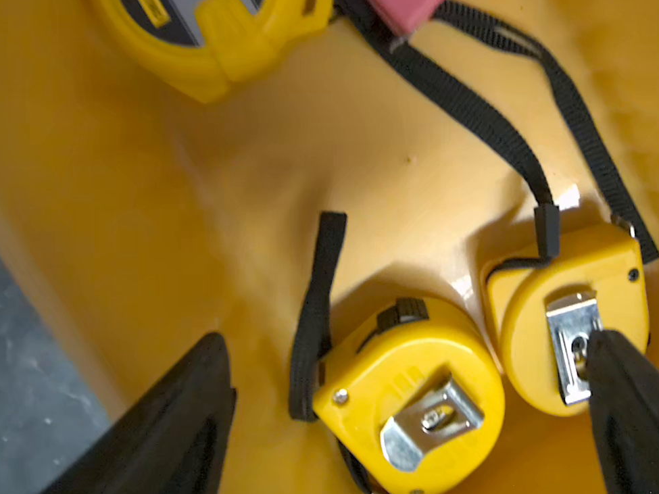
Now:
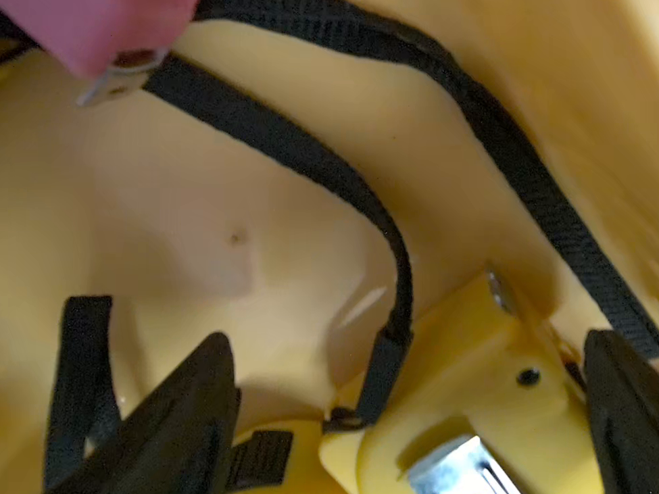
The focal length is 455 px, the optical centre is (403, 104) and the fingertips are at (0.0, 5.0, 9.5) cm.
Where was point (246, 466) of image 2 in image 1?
[402, 311]
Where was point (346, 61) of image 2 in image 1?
[494, 53]
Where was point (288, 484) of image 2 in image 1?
[433, 319]
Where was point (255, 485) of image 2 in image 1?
[413, 320]
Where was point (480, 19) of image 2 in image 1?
[572, 37]
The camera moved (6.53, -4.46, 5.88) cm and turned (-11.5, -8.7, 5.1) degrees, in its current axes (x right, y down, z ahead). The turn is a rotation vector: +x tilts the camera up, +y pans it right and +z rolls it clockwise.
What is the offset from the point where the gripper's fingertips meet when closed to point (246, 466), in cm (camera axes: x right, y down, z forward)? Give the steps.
In image 1: (402, 311)
Lens distortion: small
With the camera's turn undone = (402, 311) rotated by (11.5, 8.7, -5.1) degrees = (483, 207)
Disparity in y = 207 - 466 = -259 px
Pixels from centre = 207 - 104 = 103 px
Depth = (focal length · move down - pixels from centre · move ahead) / disparity = (455 · (-4.46) - 103 · 5.88) / (-259) = (-2029.3 - 605.64) / (-259) = -2634.94 / (-259) = 10.2 cm
Right of the camera ≈ -3.6 cm
Down from the camera ≈ 7.6 cm
From the fingertips = (right, down, depth) - fingertips = (-3.6, 7.6, 10.2) - (0.0, 5.0, 9.5) = (-3.6, 2.6, 0.7) cm
Would closing now pinch that exact spot? no
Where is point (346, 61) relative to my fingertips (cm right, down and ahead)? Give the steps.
In image 1: (494, 53)
Lens distortion: small
With the camera's turn undone = (494, 53) rotated by (11.5, 8.7, -5.1) degrees = (565, -60)
Disparity in x = 565 - 346 = 219 px
Pixels from centre = 565 - 403 = 162 px
Depth = (focal length · move right - pixels from centre · move ahead) / disparity = (455 · 6.53 - 162 · 5.88) / 219 = (2971.15 - 952.56) / 219 = 2018.59 / 219 = 9.2 cm
Right of the camera = (x - centre x) · depth / focal length = (346 - 403) · 9.2 / 455 = -1.2 cm
Down from the camera = (y - centre y) · depth / focal length = (61 - 104) · 9.2 / 455 = -0.9 cm
From the fingertips = (right, down, depth) - fingertips = (-1.2, -0.9, 9.2) - (0.0, 5.0, 9.5) = (-1.2, -5.9, -0.3) cm
Would closing now pinch that exact spot? no
